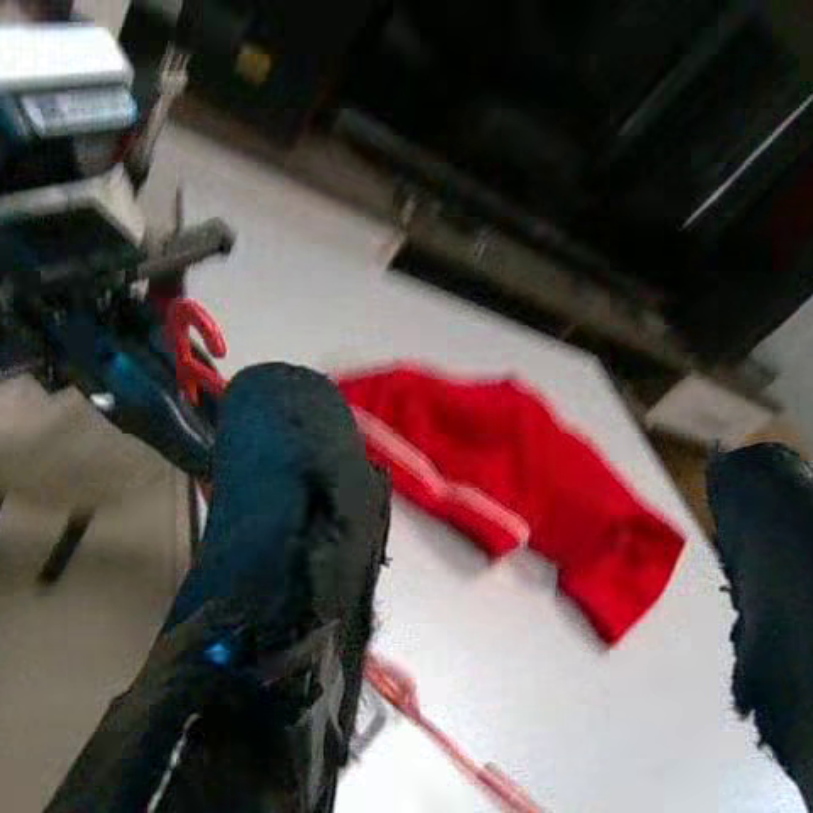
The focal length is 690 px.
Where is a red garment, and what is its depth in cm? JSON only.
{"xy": [480, 453], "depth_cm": 64.8}
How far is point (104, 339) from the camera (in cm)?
22.8
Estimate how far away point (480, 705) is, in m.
0.483
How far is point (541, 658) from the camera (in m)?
0.557
